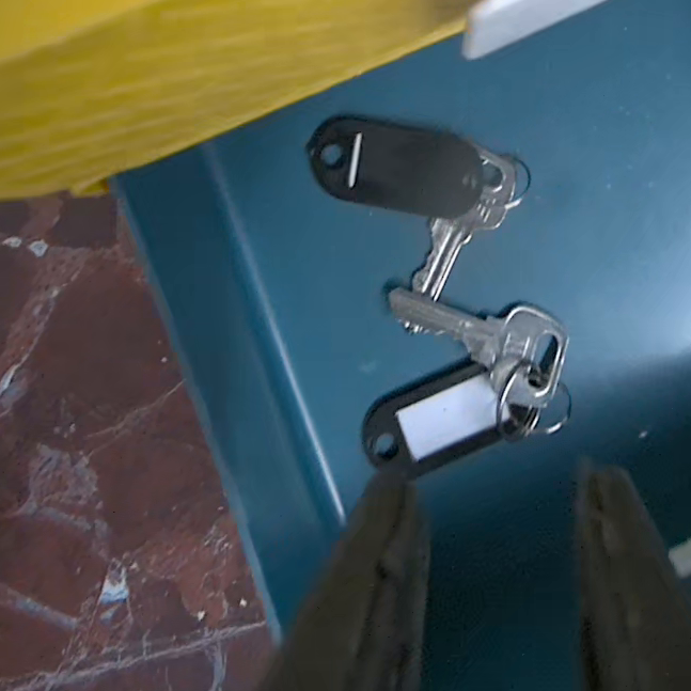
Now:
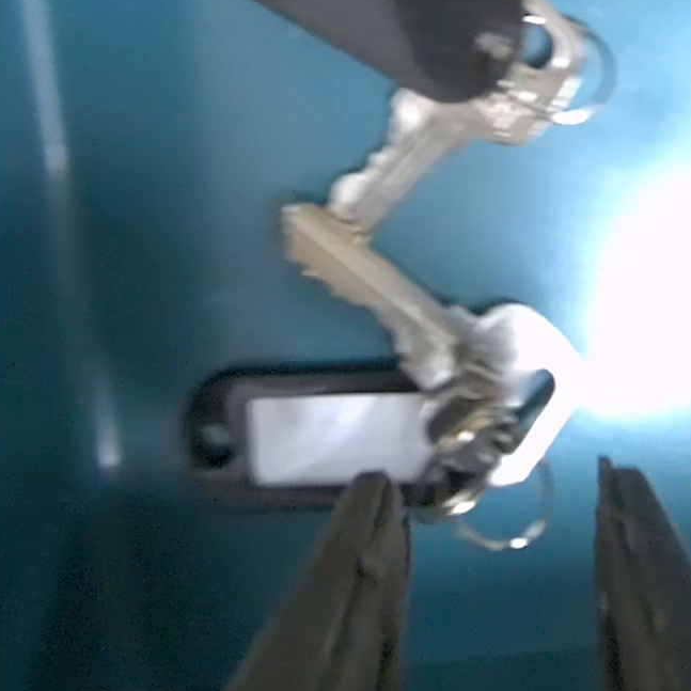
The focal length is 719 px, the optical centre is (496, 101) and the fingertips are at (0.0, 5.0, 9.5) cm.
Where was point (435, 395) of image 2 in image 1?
[493, 369]
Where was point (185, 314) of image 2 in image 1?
[345, 386]
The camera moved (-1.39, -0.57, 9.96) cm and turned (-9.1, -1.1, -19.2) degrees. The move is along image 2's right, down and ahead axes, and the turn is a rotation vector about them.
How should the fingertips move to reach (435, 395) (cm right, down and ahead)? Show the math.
Same point in image 1: (493, 369)
Lens distortion: small
Corrected for the turn = (493, 369) rotated by (9.1, 1.1, 19.2) degrees = (441, 234)
Parallax in y = 234 - 395 = -161 px
Pixels from centre = 234 - 101 = 133 px
Depth = (focal length * move down - pixels from centre * move ahead) / parallax = (719 * (-0.57) - 133 * 9.96) / (-161) = (-409.83 - 1324.68) / (-161) = -1734.51 / (-161) = 10.8 cm
Right of the camera: about -0.9 cm
Down from the camera: about 4.1 cm
Offset = (right, down, depth) - fingertips = (-0.9, 4.1, 10.8) - (0.0, 5.0, 9.5) = (-0.9, -0.9, 1.3) cm
Between the fingers? maybe
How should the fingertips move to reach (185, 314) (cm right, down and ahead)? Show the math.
Same point in image 1: (345, 386)
Lens distortion: small, but non-square pixels can throw off triangulation
Estimated depth: about 11.5 cm
Right of the camera: about -5.0 cm
Down from the camera: about 3.2 cm
Offset = (right, down, depth) - fingertips = (-5.0, 3.2, 11.5) - (0.0, 5.0, 9.5) = (-5.0, -1.8, 2.0) cm
Between the fingers? no
